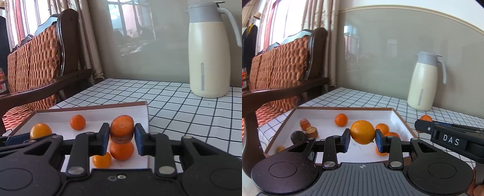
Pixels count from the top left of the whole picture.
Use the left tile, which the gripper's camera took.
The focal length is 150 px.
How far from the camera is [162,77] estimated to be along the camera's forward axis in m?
0.623

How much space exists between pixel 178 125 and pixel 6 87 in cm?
234.4

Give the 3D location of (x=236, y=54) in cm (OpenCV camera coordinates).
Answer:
(39.1, -14.2, 39.8)

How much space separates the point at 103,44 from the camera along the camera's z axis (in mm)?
762

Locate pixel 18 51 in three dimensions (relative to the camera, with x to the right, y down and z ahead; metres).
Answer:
(-1.003, -0.444, 1.209)

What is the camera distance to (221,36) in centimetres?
32.0

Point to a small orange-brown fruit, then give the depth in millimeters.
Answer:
(122,128), 130 millimeters

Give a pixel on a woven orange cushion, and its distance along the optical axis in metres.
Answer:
(33, 66), 0.928 metres

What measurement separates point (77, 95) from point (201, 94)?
1.535ft

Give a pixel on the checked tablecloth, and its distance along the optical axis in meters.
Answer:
[219, 125], 0.281 meters

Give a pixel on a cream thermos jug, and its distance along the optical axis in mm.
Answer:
(209, 49), 342 mm

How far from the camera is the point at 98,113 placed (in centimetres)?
38.7

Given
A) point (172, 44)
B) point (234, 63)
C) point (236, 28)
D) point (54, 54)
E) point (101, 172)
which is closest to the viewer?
point (101, 172)

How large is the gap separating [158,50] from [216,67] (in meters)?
0.282

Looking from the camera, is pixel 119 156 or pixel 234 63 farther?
pixel 234 63

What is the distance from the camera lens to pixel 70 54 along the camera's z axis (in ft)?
2.352

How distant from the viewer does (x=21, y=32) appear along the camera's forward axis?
1.612 metres

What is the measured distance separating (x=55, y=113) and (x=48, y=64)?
0.461 metres

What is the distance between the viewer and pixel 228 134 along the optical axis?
0.248 m

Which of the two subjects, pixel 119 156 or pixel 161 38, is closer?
pixel 119 156

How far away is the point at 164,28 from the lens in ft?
1.739
